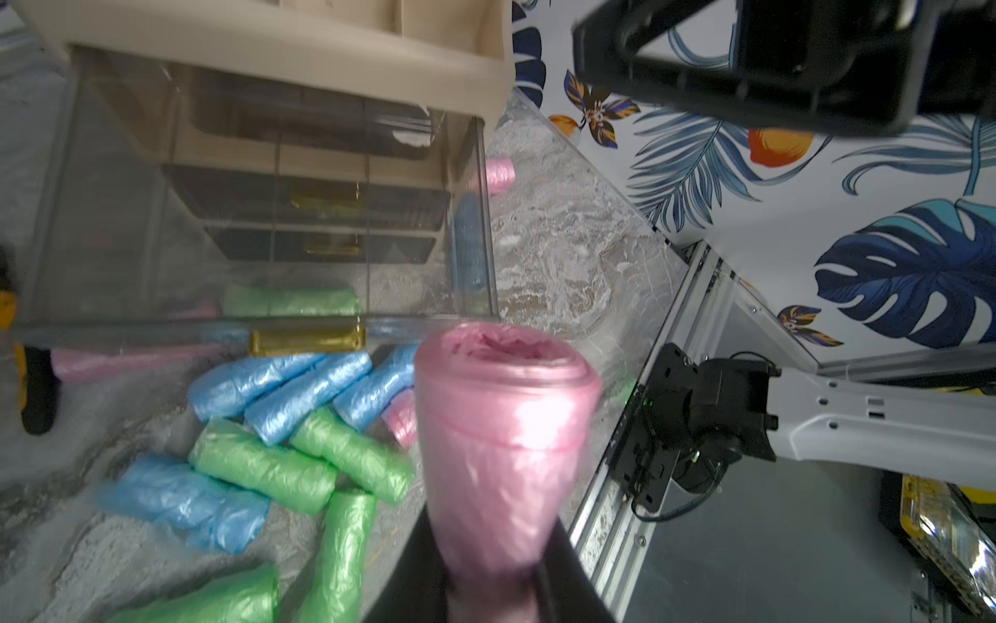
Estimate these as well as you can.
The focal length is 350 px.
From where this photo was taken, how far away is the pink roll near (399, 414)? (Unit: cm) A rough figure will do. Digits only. 32
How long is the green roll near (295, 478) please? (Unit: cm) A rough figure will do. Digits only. 11
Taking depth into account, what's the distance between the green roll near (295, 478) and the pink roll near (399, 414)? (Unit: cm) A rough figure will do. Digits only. 9
